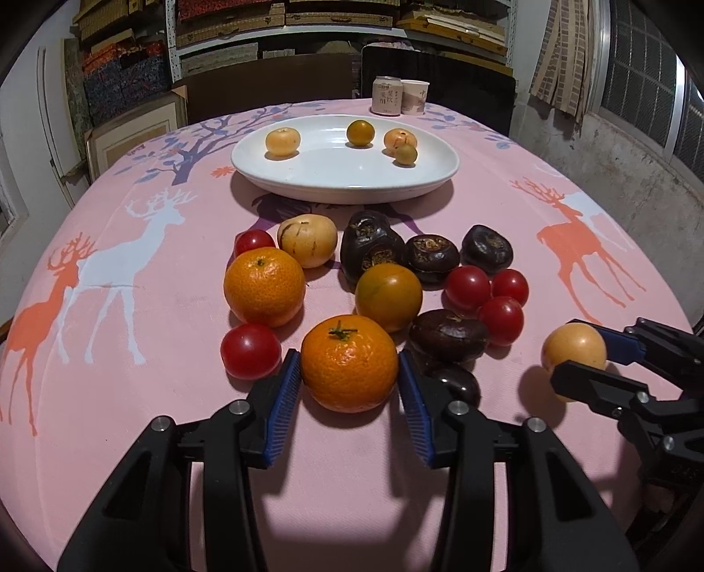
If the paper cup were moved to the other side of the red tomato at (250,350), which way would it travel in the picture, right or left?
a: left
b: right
a
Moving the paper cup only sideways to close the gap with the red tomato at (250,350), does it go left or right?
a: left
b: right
a
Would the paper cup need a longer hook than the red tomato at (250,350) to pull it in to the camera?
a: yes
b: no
a
